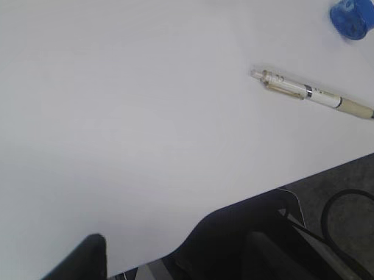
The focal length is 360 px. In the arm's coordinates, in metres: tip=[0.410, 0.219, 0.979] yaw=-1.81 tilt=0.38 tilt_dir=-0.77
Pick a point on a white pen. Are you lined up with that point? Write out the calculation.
White pen: pixel (316, 94)
Where the gripper would land: (127, 188)
Error right in the picture ≈ 0.184 m
Error up in the picture ≈ 0.091 m
Picture right, in the arm's axes = (cos(yaw), sin(yaw)) = (cos(-1.81), sin(-1.81)) = (-0.237, -0.972)
Picture up, in the arm's axes = (-sin(yaw), cos(yaw)) = (0.972, -0.237)
Move = error right × picture right + error up × picture up = 0.184 × (-0.237, -0.972) + 0.091 × (0.972, -0.237) = (0.045, -0.200) m
Goal = tip + move = (0.410, 0.219) + (0.045, -0.200) = (0.455, 0.019) m
Length of the move = √(0.045² + (-0.200)²) = 0.205 m
Lined up (within 0.02 m)? 0.205 ≥ 0.02, so no
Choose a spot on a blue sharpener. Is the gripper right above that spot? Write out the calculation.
Blue sharpener: pixel (353, 15)
Where the gripper would land: (127, 188)
Error right in the picture ≈ 0.210 m
Error up in the picture ≈ 0.163 m
Picture right, in the arm's axes = (cos(yaw), sin(yaw)) = (cos(-1.81), sin(-1.81)) = (-0.237, -0.972)
Picture up, in the arm's axes = (-sin(yaw), cos(yaw)) = (0.972, -0.237)
Move = error right × picture right + error up × picture up = 0.210 × (-0.237, -0.972) + 0.163 × (0.972, -0.237) = (0.109, -0.243) m
Goal = tip + move = (0.410, 0.219) + (0.109, -0.243) = (0.519, -0.024) m
Length of the move = √(0.109² + (-0.243)²) = 0.266 m
Lined up (within 0.02 m)? 0.266 ≥ 0.02, so no
